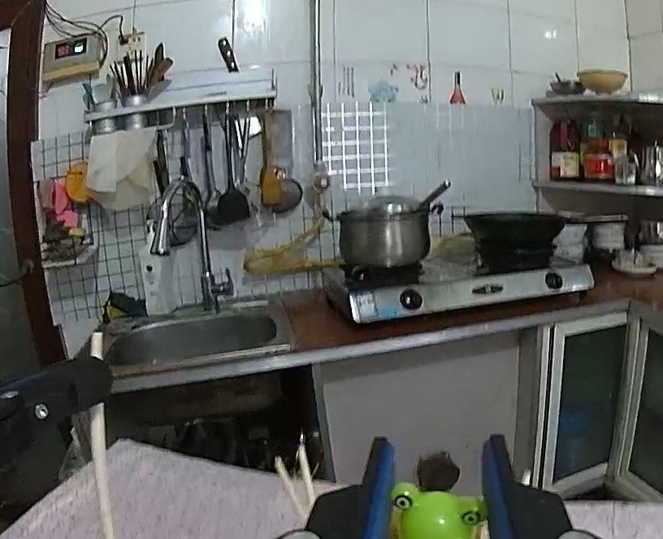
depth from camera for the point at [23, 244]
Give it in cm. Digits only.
145.0
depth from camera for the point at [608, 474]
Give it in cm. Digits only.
136.5
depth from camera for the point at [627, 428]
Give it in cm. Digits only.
129.6
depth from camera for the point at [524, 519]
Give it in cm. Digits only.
8.0
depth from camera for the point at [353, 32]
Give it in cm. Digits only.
155.2
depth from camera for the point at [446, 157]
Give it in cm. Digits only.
169.4
